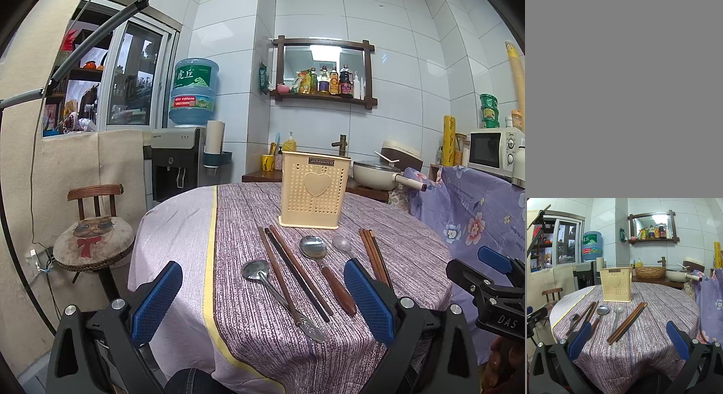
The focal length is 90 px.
In this photo, of the spot at [587, 223] and the cream holder @ [616, 287], the one closer to the camera is the cream holder @ [616, 287].
Relative to the camera, the table @ [658, 303] sits at a depth of 38.5 cm.
The straight-line distance between the metal spoon @ [617, 315] and the cream holder @ [616, 287] is 14.4 cm.
Of the spot at [605, 237] and the metal spoon @ [617, 315], the camera is closer to the metal spoon @ [617, 315].
The distance from the camera to the spot at [572, 267] is 106.7 cm.
Looking through the camera, the spot at [563, 285] is about 98.2 cm away.
The photo places the spot at [664, 279] at a depth of 99.1 cm.
Between the spot at [645, 259] and the spot at [595, 359], the greater distance from the camera belongs to the spot at [645, 259].
